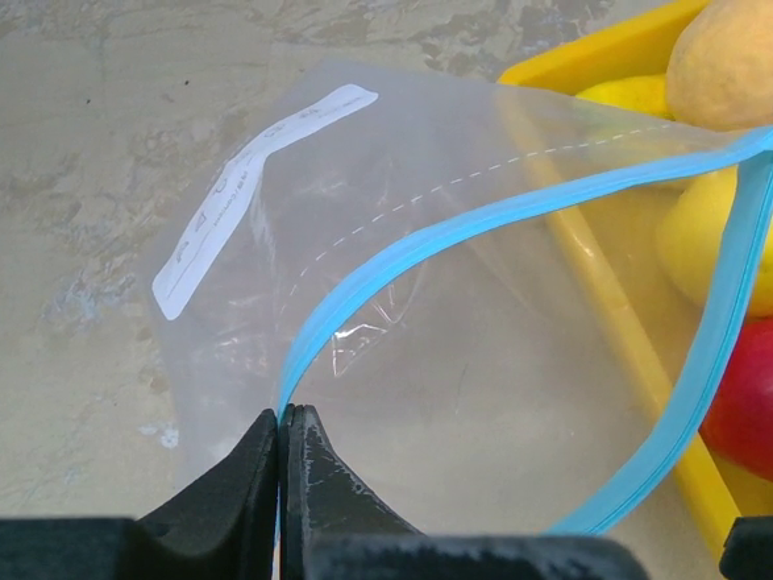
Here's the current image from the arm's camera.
The straight-line distance between the gripper tips and the orange-pink fruit at (768, 59) is 10 inches.
To be level with the yellow tray at (597, 50), the gripper must still advance 9 inches.
I need to move sideways to line up with the yellow tray at (597, 50), and the move is 6 inches to the right.
